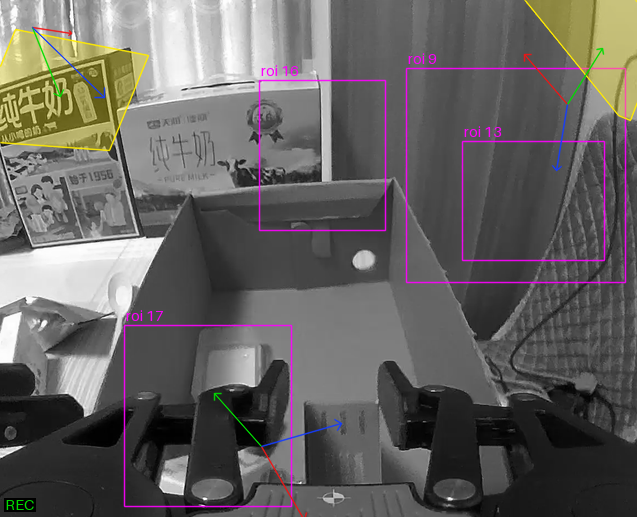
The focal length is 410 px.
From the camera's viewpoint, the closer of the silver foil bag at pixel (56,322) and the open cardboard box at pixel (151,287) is the open cardboard box.
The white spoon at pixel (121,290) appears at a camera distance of 46.8 centimetres.
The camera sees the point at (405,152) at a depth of 68.5 centimetres.
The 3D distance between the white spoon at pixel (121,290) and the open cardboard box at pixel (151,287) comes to 21.5 centimetres.
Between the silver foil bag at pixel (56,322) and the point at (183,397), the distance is 17.1 centimetres.
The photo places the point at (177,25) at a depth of 120.0 centimetres.
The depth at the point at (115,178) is 52.9 centimetres.
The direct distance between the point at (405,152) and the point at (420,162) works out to 3.5 centimetres.
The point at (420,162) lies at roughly 69.8 centimetres from the camera.
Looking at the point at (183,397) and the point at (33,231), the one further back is the point at (33,231).
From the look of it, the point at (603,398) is 53.6 centimetres from the camera.
